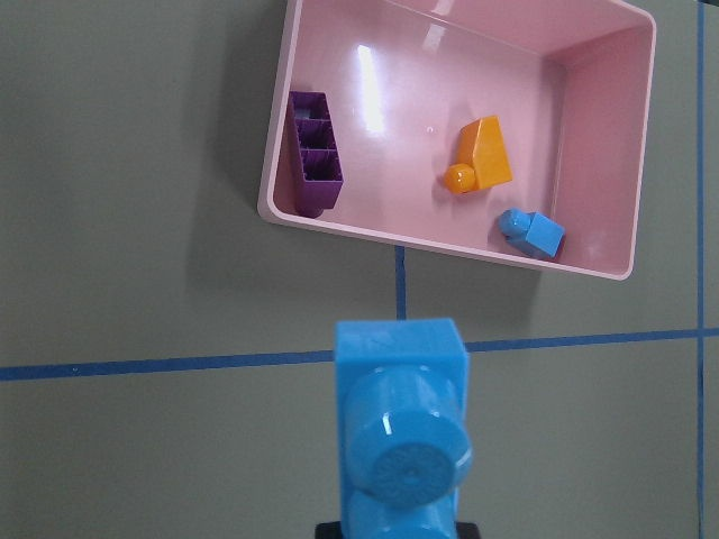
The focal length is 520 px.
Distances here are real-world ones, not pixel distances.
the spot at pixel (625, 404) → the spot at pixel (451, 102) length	383 millimetres
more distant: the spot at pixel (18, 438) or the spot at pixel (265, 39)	the spot at pixel (265, 39)
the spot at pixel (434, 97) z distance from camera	500 millimetres
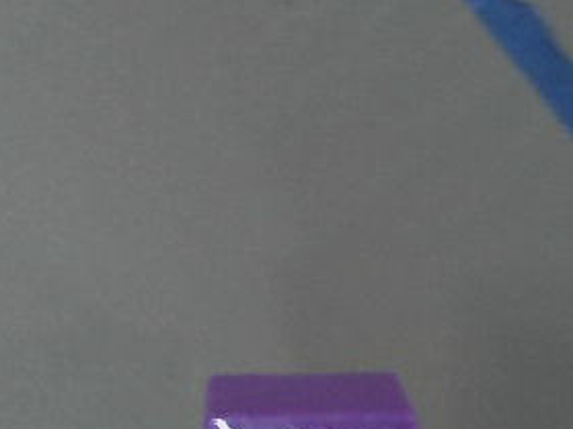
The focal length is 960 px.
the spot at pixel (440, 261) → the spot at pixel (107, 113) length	78 millimetres
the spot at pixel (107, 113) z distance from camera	201 millimetres
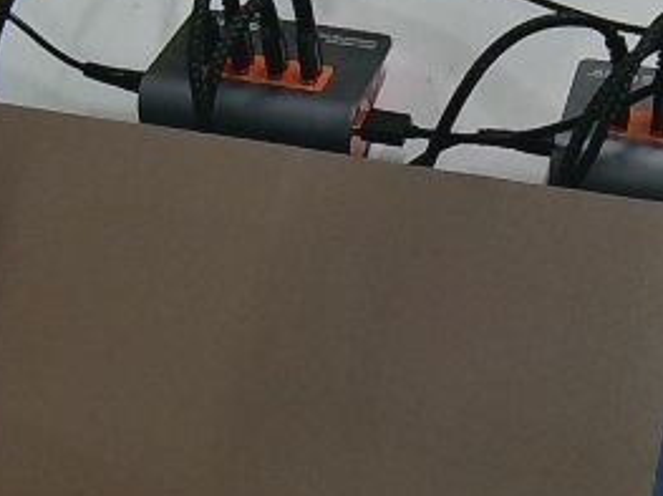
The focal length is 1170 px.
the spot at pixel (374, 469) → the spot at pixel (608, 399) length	71 millimetres
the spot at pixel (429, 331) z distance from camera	349 millimetres
